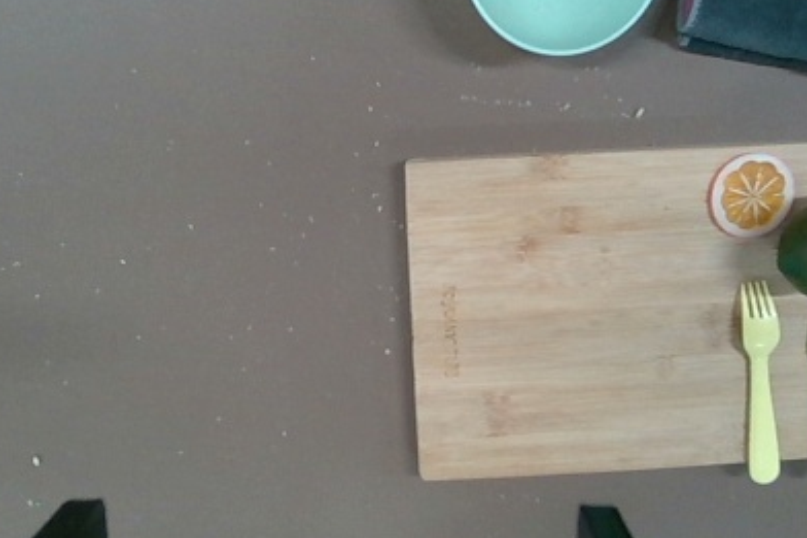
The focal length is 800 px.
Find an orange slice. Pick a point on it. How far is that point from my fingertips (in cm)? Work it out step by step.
Where the fingertips would meet: pixel (350, 524), depth: about 16.4 cm
Orange slice: pixel (752, 194), depth: about 53.5 cm
Forward = object depth - fingertip depth = 53.5 - 16.4 = 37.1 cm
Right of the fingertips: about 24.7 cm
Down from the fingertips: about -8.6 cm
Distance = sqrt(forward^2 + right^2 + down^2) = sqrt(37.1^2 + 24.7^2 + (-8.6)^2) = 45.4 cm
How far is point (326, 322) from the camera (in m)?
0.571
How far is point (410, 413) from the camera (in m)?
0.590
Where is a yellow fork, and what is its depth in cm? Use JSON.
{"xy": [760, 328], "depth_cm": 55.2}
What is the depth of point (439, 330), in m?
0.562
